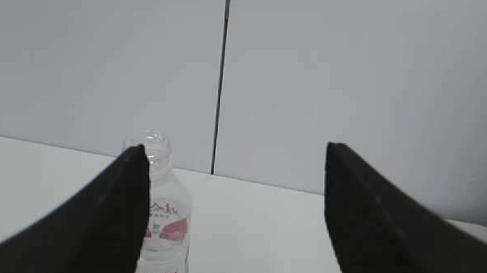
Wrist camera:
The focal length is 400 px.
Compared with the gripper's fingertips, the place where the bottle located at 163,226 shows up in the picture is lower.
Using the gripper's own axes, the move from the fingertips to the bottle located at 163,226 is 2 in to the left, 5 in down and 4 in forward.
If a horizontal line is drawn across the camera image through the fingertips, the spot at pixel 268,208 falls below it.
